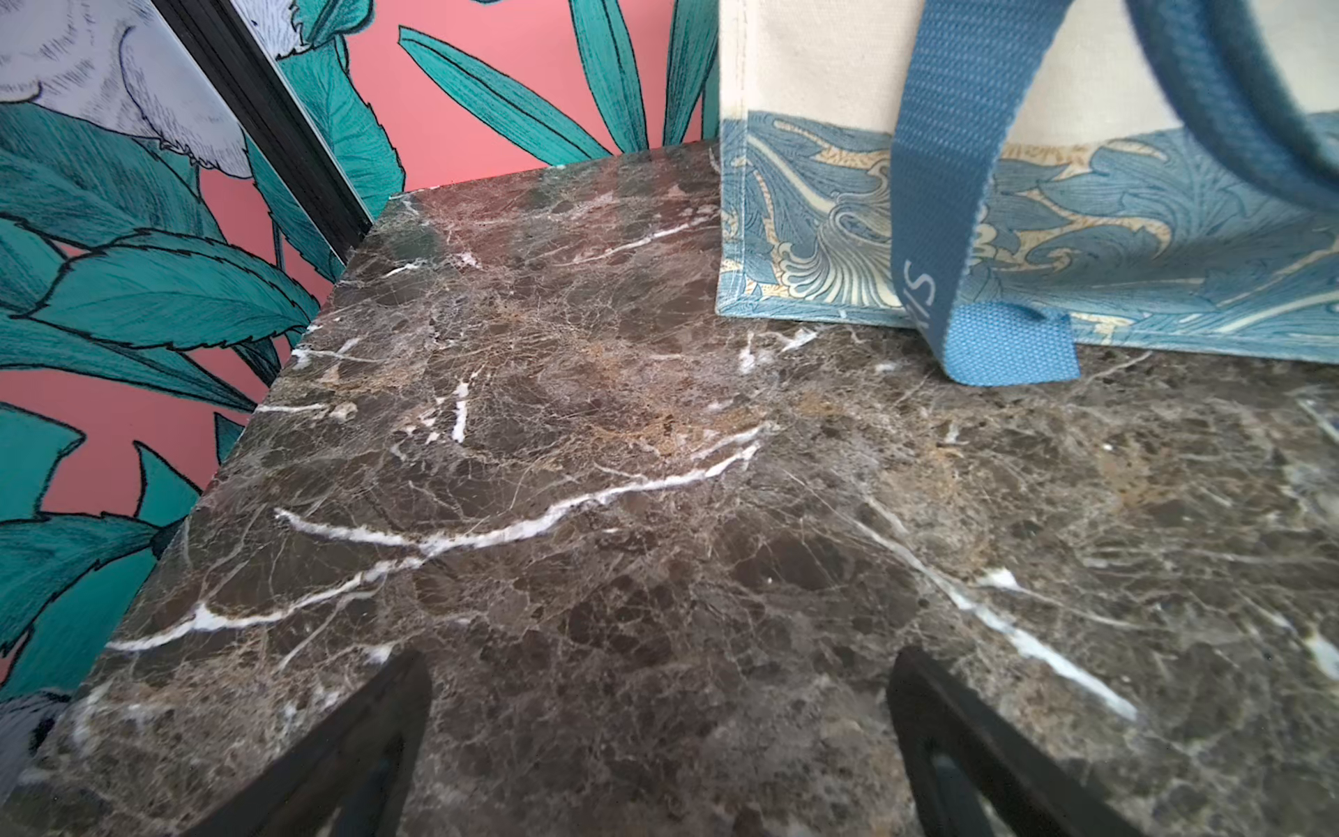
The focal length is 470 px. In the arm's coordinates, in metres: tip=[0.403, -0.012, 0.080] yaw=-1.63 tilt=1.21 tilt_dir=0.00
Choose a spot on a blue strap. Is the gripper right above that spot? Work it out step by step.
Blue strap: at (983, 42)
Spot straight below the gripper: (693, 734)
Error right in the picture: about 0.106 m
Error up in the picture: about 0.138 m
Picture right, in the arm's axes = (cos(yaw), sin(yaw)) = (cos(-1.63), sin(-1.63)) = (-0.059, -0.998)
Picture up, in the arm's axes = (-sin(yaw), cos(yaw)) = (0.998, -0.059)
Move = error right * picture right + error up * picture up = 0.106 * (-0.059, -0.998) + 0.138 * (0.998, -0.059) = (0.131, -0.114) m
Goal = tip + move = (0.403, -0.012) + (0.131, -0.114) = (0.534, -0.126) m
Length of the move = sqrt(0.131^2 + (-0.114)^2) = 0.174 m
Lined up (within 0.02 m)? 0.174 >= 0.02, so no
